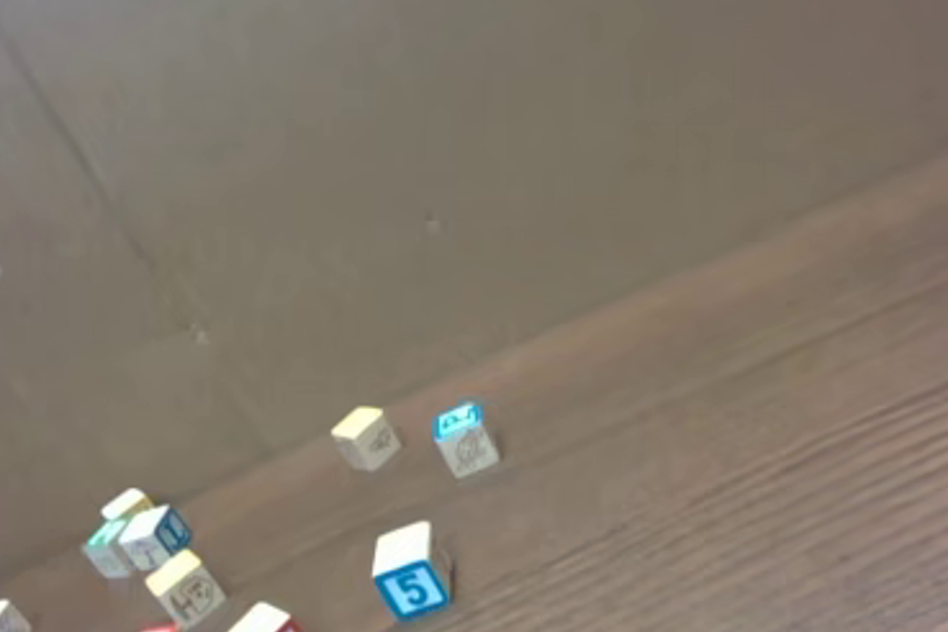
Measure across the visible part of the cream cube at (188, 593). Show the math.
Physical size ≈ 3.8 cm
Opposite edges: (166, 564), (205, 615)
Apparent size = √((205 − 166)² + (615 − 564)²) = 64 px
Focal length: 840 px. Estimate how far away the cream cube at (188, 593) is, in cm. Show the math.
Depth = focal length × physical size ÷ apparent size = 840 × 3.8 ÷ 64 = 49.9 cm
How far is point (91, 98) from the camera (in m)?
0.55
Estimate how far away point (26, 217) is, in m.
0.58
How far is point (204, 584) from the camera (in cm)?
49.5
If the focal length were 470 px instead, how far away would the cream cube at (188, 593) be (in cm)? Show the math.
Depth = focal length × physical size ÷ apparent size = 470 × 3.8 ÷ 64 = 27.9 cm
